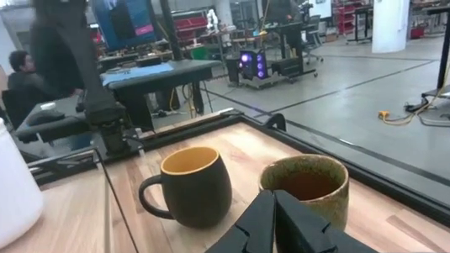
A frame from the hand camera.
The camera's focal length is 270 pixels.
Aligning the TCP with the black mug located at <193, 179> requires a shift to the left.
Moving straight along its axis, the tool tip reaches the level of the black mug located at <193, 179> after 0.238 m.
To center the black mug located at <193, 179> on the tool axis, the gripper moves 0.082 m to the left and 0.107 m down.
